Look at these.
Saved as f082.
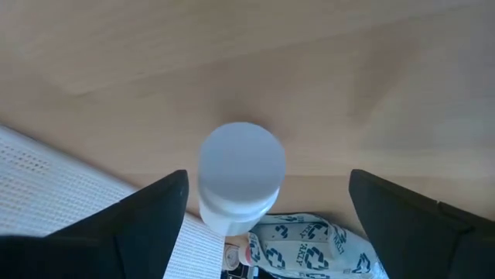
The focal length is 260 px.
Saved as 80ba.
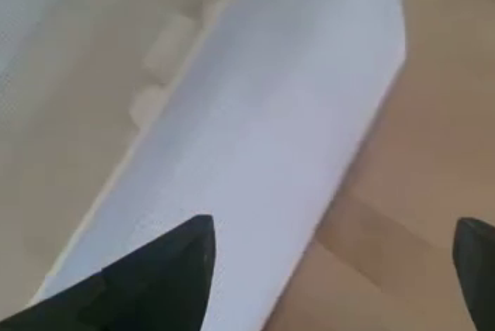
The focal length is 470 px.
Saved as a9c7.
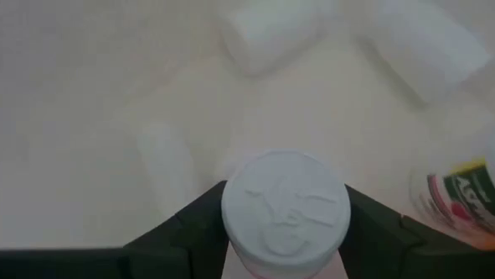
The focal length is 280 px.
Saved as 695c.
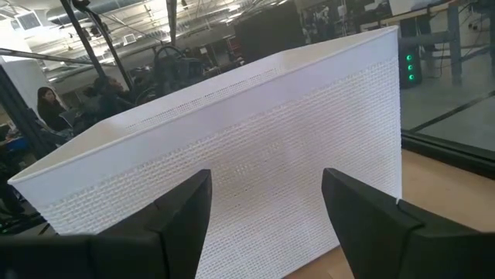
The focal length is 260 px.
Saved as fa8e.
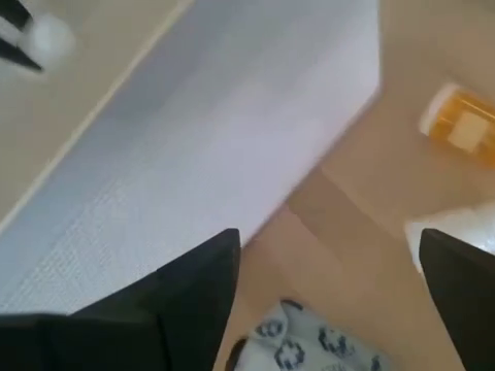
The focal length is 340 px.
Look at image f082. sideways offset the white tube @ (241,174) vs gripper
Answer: Estimate: 1.3 cm left.
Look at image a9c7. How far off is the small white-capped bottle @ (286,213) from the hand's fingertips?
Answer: About 2.6 cm straight-line.
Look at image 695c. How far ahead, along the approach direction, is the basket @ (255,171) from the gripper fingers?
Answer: 10.2 cm.
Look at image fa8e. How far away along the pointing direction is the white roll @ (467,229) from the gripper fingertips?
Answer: 11.5 cm forward.
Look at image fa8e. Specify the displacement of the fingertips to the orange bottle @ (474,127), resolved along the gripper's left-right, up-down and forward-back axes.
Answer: Roughly 12.7 cm right, 0.6 cm up and 16.8 cm forward.
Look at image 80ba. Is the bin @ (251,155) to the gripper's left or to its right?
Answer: Left for the bin @ (251,155).
